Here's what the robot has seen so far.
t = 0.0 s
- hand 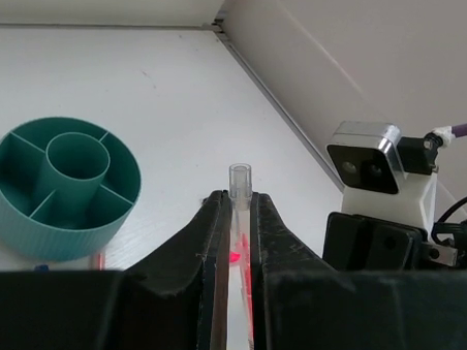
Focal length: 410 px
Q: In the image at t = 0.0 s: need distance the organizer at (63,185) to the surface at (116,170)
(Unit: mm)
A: approx 88 mm
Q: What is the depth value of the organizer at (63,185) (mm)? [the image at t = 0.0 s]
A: The organizer at (63,185) sits about 410 mm away.
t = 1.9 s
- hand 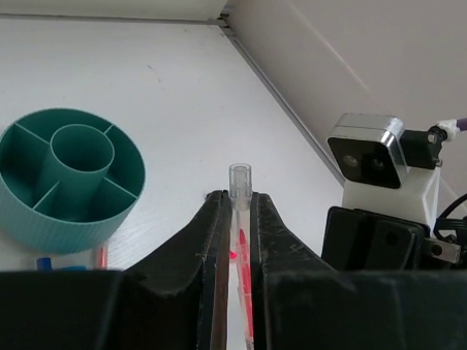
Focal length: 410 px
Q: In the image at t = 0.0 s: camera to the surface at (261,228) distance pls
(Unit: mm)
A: Its depth is about 105 mm.
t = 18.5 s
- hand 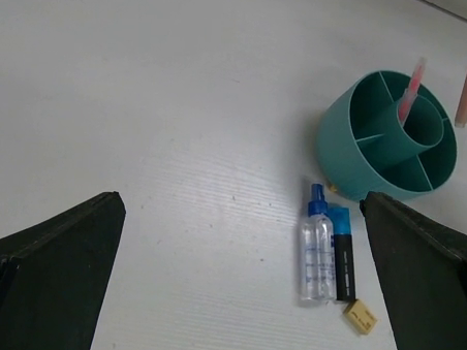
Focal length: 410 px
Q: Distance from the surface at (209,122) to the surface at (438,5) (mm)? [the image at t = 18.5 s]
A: The distance is about 526 mm.
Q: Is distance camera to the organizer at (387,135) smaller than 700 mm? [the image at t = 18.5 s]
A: Yep
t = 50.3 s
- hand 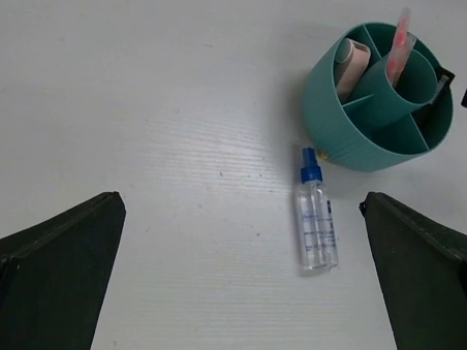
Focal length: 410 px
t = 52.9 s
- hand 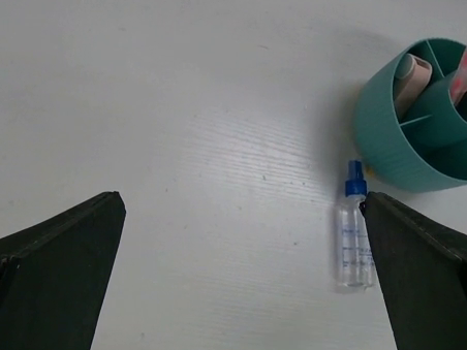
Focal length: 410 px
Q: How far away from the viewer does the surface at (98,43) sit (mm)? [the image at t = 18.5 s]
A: It's about 446 mm away.
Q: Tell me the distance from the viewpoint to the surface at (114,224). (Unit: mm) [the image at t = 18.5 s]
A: Estimated at 146 mm.
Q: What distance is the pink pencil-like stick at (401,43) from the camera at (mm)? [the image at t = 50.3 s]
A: The camera is 355 mm from the pink pencil-like stick at (401,43).
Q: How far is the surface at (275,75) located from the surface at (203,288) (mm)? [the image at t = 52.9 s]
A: Close to 234 mm.
